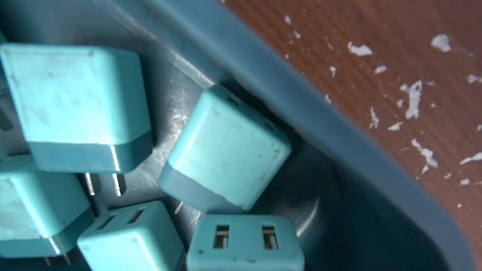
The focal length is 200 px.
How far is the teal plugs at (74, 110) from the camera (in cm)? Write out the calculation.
Physical size ≈ 4.5 cm
Opposite edges: (72, 172), (77, 46)
Size in pixels = √((77 - 72)² + (172 - 46)²) = 126 px
Distance from the camera = focal length × physical size / size in pixels = 200 × 4.5 / 126 = 7.1 cm
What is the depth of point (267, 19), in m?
0.09
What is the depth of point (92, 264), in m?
0.11
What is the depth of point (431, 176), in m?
0.11
